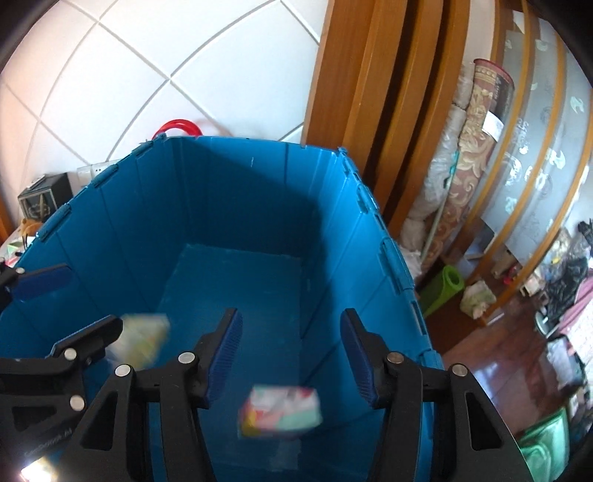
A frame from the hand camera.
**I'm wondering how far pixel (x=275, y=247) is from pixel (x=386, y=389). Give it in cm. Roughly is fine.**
Approximately 35 cm.

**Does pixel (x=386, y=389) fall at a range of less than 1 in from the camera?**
no

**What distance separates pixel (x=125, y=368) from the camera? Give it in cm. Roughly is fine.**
That's 6 cm.

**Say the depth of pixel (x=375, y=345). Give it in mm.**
Its depth is about 83 mm.

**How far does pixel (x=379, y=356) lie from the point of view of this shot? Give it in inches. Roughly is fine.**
The camera is 3 in from pixel (x=379, y=356).

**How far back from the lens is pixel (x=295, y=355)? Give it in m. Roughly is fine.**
That's 0.28 m.

